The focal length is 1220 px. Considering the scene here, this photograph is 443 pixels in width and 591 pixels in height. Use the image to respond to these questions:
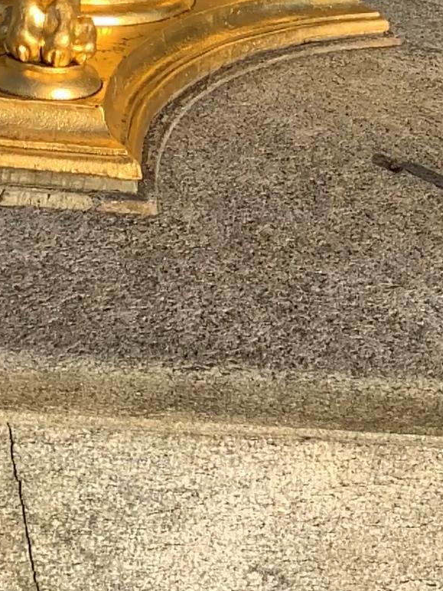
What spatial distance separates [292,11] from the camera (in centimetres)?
158

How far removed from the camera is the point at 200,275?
1025mm

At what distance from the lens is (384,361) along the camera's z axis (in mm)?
944

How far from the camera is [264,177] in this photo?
1214 millimetres

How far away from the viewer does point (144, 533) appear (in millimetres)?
1143

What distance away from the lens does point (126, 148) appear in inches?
45.2

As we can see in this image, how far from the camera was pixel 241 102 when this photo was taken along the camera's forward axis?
4.55 ft

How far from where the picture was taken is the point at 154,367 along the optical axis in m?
0.91

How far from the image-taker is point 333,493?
1.13 m
